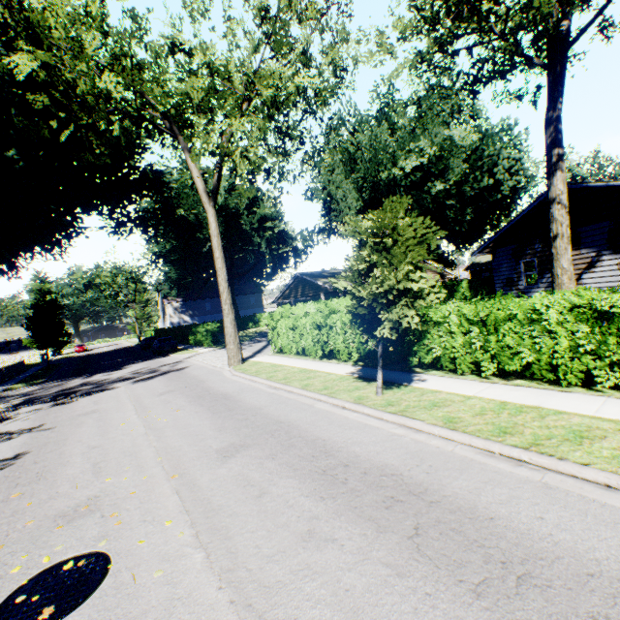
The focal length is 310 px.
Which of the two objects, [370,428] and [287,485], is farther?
[370,428]

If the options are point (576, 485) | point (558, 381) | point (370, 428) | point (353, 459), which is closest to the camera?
point (576, 485)

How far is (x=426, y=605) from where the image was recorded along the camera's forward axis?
9.35 ft

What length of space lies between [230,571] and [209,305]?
7126 centimetres

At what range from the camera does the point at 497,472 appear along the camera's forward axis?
466 centimetres

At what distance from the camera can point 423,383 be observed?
9102 mm

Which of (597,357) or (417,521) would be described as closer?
(417,521)

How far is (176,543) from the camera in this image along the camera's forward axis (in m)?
4.12

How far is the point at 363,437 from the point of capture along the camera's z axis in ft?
21.1

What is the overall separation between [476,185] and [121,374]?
3454 cm

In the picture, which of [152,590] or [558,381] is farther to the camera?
[558,381]

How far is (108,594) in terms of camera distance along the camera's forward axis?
3.49 meters

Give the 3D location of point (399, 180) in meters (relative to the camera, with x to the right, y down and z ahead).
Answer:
(7.99, -11.52, 27.62)

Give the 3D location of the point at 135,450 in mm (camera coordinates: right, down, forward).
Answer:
(-4215, 3398, 7473)

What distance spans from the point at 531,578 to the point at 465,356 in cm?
681

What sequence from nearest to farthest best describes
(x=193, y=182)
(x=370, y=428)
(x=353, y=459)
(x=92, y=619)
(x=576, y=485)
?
(x=92, y=619) → (x=576, y=485) → (x=353, y=459) → (x=370, y=428) → (x=193, y=182)

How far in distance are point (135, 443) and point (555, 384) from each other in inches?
424

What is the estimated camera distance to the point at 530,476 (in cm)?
446

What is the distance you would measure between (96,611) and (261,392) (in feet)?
25.7

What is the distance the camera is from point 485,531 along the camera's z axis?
359 cm

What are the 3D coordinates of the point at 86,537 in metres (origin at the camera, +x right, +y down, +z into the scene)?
(-3.27, 3.32, 4.54)

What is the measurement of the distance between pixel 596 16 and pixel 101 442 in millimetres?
21160

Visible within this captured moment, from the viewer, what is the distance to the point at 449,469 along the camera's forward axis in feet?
16.1
